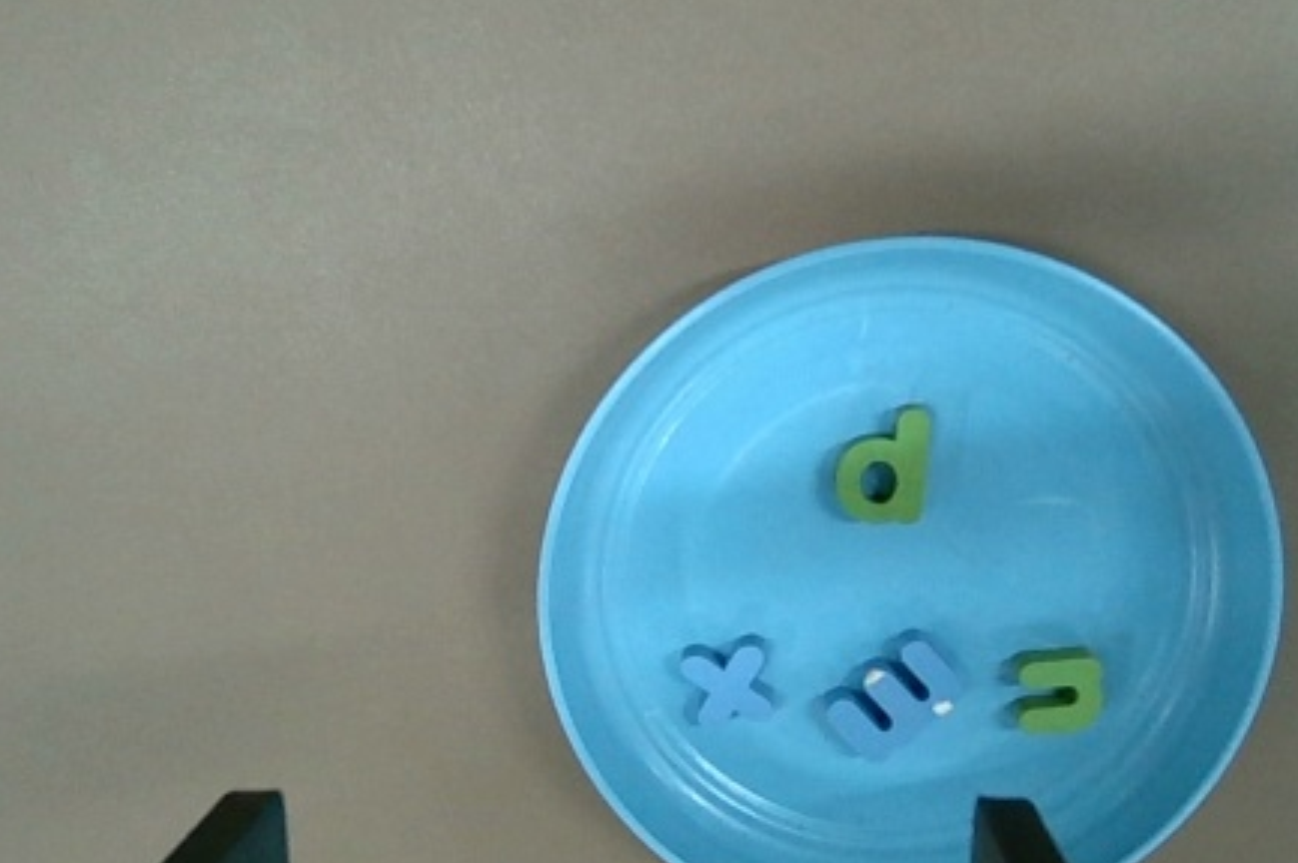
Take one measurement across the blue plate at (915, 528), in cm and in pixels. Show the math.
Physical span ≈ 19.8 cm
Edge pixels: (560, 705), (1259, 462)
Span in pixels = √((1259 - 560)² + (705 - 462)²) = 740 px
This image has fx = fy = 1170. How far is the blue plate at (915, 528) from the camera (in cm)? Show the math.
Depth = focal length · physical span / span in pixels = 1170 · 19.8 / 740 = 31.3 cm
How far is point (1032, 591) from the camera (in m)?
0.334
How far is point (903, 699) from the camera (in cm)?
33.2
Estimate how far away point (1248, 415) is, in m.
0.326
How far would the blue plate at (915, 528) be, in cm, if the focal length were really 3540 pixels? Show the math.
Depth = focal length · physical span / span in pixels = 3540 · 19.8 / 740 = 94.7 cm
